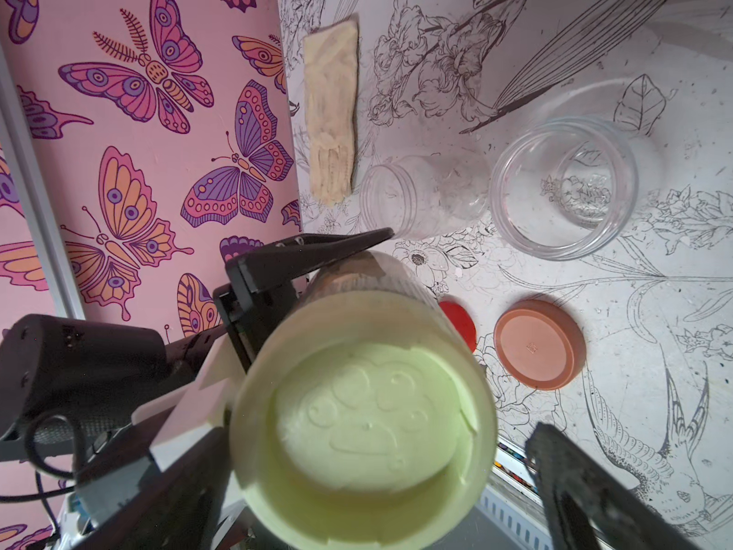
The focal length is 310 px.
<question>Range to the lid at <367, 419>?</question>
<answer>about 0.090 m</answer>
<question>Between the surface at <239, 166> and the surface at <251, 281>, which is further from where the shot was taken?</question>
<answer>the surface at <239, 166></answer>
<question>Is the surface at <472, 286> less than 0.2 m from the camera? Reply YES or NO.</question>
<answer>NO</answer>
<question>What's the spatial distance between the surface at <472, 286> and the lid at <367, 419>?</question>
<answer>about 0.303 m</answer>
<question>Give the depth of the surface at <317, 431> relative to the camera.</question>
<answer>about 0.092 m</answer>
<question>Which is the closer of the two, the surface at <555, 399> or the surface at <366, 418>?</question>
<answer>the surface at <366, 418></answer>
